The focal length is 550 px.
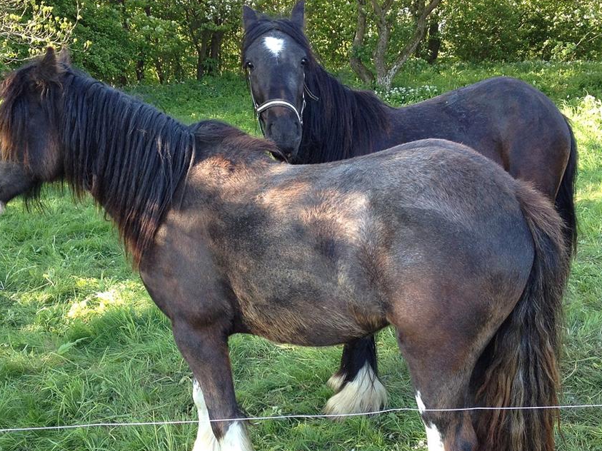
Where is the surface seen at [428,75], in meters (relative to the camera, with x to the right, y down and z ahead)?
(3.80, -4.48, 16.51)

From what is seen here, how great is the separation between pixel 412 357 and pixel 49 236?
492cm

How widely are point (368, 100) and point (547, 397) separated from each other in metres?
2.35

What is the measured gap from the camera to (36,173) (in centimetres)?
268

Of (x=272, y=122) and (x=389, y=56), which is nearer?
(x=272, y=122)

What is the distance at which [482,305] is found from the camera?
202 centimetres

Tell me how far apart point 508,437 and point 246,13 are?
3296 millimetres

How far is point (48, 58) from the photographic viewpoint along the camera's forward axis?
2.57 meters

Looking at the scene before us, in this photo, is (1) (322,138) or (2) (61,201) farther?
(2) (61,201)

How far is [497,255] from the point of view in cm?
201

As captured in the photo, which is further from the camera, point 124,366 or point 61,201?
point 61,201

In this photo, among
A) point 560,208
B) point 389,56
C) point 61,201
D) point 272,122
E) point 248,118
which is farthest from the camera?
point 389,56

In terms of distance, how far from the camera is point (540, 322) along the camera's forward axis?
2.14 m

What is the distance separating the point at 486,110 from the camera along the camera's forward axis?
4.15m

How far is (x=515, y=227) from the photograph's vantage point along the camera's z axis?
205 centimetres

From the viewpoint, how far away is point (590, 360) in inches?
149

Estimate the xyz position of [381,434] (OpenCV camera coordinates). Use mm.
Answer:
(460, 1189, 3108)

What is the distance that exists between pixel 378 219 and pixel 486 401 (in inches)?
36.4

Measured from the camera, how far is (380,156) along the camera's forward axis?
7.47 ft

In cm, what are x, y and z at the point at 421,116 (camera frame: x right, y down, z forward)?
(87, -79, 399)

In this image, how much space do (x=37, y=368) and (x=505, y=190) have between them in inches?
130

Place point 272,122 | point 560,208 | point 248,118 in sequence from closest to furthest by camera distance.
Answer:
point 272,122 → point 560,208 → point 248,118

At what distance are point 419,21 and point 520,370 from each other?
1319 cm
